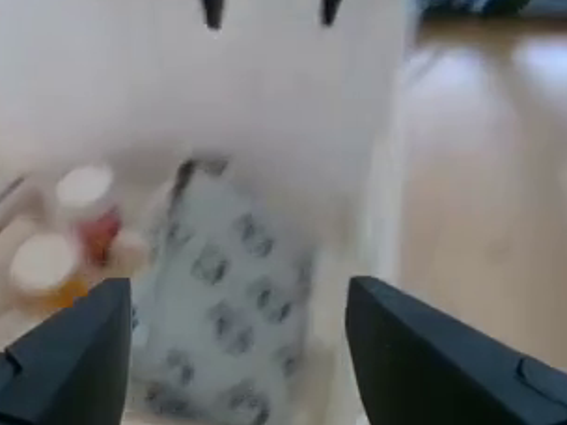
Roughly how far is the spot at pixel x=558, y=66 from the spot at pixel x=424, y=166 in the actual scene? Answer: Around 20.1cm.
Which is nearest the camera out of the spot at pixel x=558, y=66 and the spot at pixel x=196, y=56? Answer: The spot at pixel x=196, y=56.
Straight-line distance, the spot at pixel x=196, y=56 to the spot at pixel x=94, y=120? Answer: Around 10.3cm.
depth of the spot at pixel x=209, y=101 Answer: Around 41.9cm.
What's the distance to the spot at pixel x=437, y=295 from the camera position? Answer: Around 45.8cm.
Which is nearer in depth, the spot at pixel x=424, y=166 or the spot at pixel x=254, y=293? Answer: The spot at pixel x=254, y=293.
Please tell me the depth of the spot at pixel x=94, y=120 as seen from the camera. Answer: Around 44.4cm.
